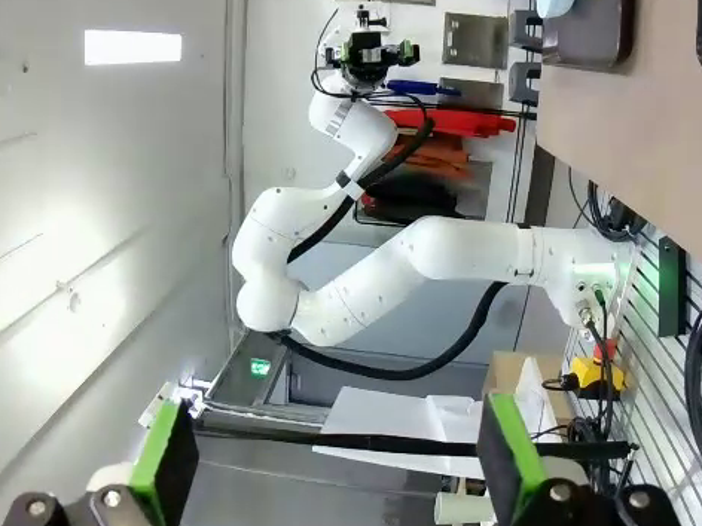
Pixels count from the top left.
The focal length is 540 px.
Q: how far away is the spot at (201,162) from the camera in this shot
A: 3.89 m
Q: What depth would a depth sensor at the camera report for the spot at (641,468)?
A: 0.70 m
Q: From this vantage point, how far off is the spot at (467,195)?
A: 4.48 m
